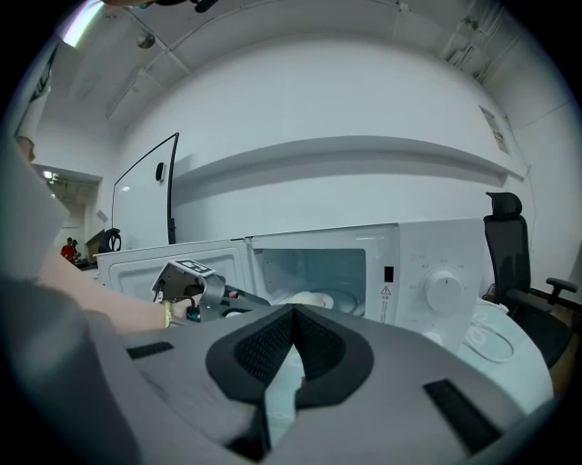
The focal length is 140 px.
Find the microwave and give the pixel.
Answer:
[437,272]

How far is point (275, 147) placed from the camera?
0.65m

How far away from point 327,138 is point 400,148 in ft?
1.45

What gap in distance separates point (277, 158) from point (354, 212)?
1.749ft

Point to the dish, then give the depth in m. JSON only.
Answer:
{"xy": [305, 299], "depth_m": 0.307}

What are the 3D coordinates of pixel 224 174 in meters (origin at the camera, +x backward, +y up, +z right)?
(-0.839, 0.402, -0.466)

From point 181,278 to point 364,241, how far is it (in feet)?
0.91

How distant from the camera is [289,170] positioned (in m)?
0.75

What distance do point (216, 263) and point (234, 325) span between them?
0.28 metres

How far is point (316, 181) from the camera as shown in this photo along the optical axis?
2.361ft

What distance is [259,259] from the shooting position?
377mm

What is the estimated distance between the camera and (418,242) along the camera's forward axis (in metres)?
0.11

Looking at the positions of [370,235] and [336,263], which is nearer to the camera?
[370,235]

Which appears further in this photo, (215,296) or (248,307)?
(248,307)

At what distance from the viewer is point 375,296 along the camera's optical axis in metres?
0.17

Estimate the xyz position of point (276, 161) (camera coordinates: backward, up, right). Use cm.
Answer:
(-75.9, 43.2, -9.2)

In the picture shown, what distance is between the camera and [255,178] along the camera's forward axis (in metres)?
0.79

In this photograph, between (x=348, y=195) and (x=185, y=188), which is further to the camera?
(x=185, y=188)

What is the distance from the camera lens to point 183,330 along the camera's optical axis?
5.3cm
